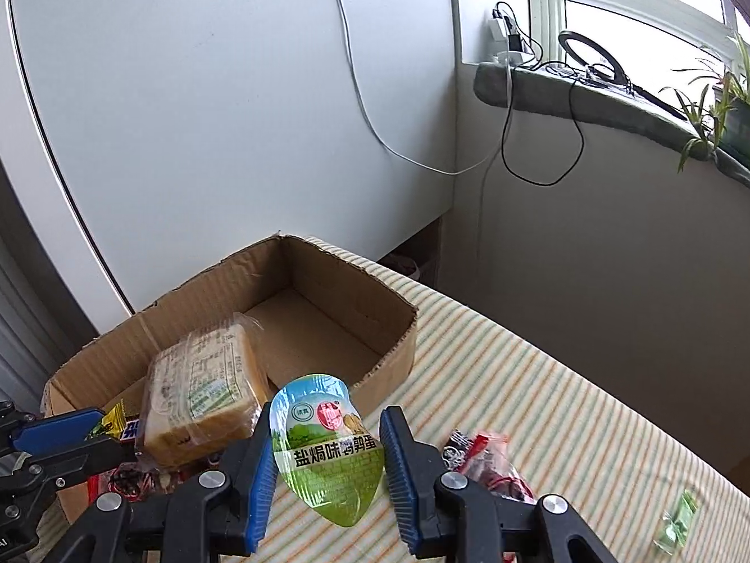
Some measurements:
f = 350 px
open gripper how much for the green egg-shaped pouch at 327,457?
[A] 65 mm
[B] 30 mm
[B] 30 mm
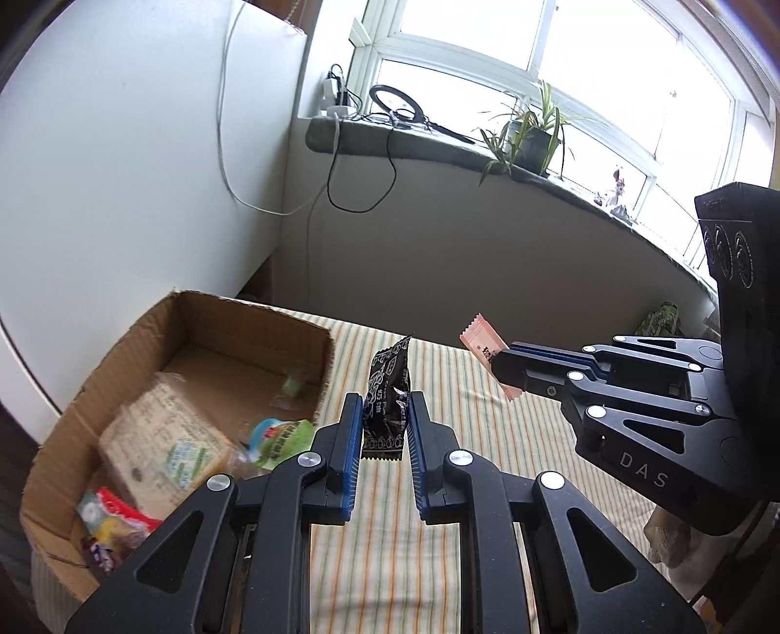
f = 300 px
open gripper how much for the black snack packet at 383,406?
16 mm.
